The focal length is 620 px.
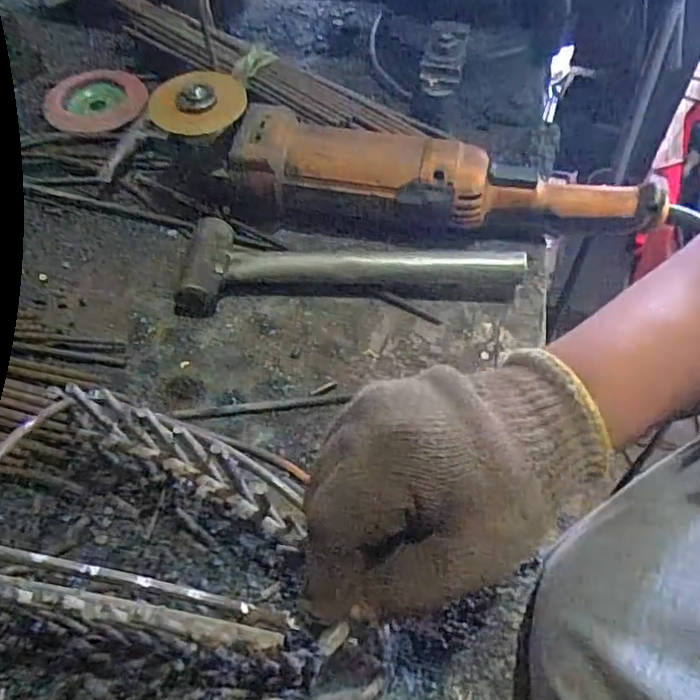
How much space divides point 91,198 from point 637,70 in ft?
1.777

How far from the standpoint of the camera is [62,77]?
0.610m

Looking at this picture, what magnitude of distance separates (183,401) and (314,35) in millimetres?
442

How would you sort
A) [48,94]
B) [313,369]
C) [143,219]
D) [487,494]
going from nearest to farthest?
[487,494] < [313,369] < [143,219] < [48,94]

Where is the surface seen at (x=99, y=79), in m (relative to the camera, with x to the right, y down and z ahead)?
(-0.240, -0.259, 0.592)

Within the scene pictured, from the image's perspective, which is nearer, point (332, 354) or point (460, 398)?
point (460, 398)

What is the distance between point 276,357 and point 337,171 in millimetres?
142

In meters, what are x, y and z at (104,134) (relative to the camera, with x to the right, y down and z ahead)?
(-0.220, -0.193, 0.556)

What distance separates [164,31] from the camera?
1.883ft

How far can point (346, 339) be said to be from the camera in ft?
1.430

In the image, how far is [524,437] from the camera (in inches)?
9.54

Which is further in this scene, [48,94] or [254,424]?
[48,94]

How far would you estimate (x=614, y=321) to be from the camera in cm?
28.3

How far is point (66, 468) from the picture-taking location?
1.225 ft

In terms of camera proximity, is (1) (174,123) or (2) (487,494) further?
(1) (174,123)

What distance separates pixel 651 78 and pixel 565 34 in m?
0.128

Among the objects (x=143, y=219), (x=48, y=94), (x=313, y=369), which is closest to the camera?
(x=313, y=369)

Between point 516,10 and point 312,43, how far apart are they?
0.687 ft

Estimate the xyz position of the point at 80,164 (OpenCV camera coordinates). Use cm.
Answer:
(-23.2, -16.0, 53.4)

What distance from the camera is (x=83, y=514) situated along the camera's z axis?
359 millimetres

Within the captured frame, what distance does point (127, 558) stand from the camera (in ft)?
1.125

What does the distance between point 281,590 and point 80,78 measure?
525 millimetres

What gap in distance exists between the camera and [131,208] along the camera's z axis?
509 millimetres
